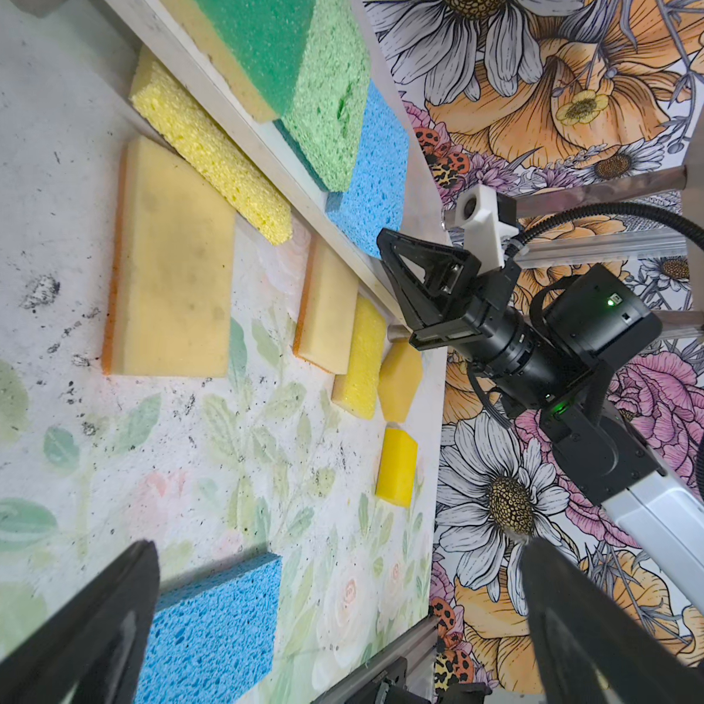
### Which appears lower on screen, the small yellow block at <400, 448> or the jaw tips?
the jaw tips

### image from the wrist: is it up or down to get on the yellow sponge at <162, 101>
up

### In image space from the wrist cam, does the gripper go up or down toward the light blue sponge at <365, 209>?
up

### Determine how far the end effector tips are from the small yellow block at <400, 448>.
44.8 centimeters

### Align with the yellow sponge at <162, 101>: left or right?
left

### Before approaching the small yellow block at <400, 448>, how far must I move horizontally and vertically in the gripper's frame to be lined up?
8.3 centimeters to the right and 27.0 centimeters down

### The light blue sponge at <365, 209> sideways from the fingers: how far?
2.2 centimeters to the right

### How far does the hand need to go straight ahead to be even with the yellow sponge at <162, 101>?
16.5 centimeters

